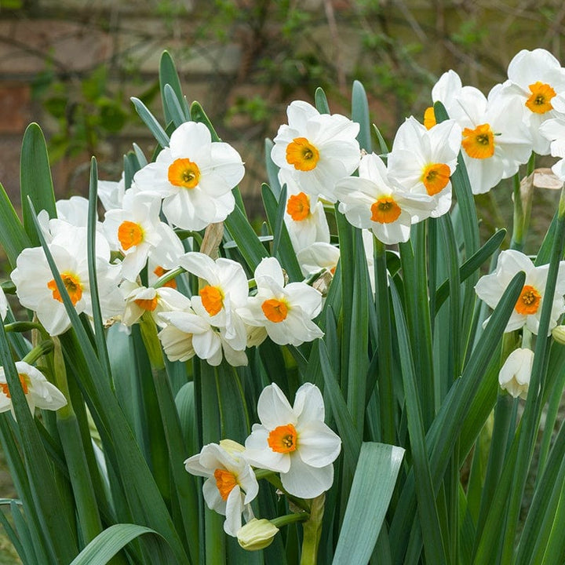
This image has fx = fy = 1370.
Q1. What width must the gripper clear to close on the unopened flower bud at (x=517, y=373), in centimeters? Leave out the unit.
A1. 1.7

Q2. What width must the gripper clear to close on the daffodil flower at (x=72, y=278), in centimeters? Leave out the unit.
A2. 5.8

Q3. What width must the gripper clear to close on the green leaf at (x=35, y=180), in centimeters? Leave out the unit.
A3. 1.8

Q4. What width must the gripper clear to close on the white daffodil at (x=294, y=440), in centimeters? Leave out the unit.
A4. 6.4

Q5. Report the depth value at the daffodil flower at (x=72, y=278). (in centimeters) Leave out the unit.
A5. 74.1

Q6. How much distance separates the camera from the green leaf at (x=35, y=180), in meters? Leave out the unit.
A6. 0.799

